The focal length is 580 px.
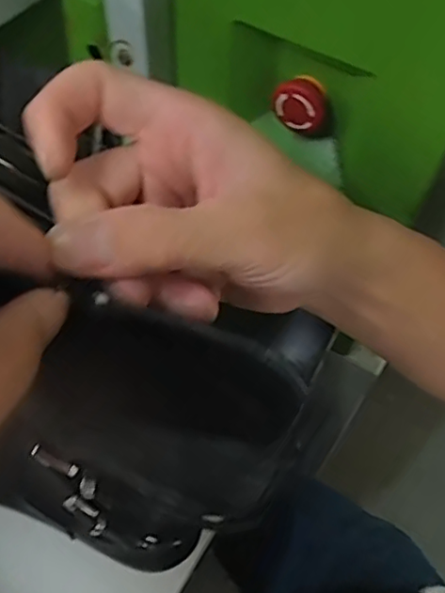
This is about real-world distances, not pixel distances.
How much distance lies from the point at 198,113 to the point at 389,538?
56.8 centimetres

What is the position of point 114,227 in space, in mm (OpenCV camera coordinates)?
(-36, -23, 194)

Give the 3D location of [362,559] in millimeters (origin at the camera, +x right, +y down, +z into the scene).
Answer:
(148, 277, 629)

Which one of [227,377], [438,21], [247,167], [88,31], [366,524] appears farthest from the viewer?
[366,524]

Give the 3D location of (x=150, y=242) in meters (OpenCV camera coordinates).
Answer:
(-0.024, -0.018, 0.193)

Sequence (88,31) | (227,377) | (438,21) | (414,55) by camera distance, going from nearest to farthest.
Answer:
(227,377) → (438,21) → (414,55) → (88,31)

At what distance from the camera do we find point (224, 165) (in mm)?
219

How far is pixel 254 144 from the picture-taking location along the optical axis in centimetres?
22.4

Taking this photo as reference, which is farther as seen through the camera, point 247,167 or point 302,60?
point 302,60

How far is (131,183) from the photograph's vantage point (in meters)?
0.229

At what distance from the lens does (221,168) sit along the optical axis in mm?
219

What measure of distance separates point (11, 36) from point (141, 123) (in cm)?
38.8

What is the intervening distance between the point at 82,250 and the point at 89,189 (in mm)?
35

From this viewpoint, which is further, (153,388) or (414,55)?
(414,55)

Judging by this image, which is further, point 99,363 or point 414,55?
point 414,55

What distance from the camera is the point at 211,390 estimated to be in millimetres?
193

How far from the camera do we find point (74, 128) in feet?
0.685

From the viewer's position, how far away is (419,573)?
614mm

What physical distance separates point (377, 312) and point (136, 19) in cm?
23.2

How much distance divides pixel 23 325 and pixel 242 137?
109 mm

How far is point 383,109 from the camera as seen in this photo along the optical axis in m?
0.357

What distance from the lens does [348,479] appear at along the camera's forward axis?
2.970 ft

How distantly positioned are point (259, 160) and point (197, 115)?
0.095 feet
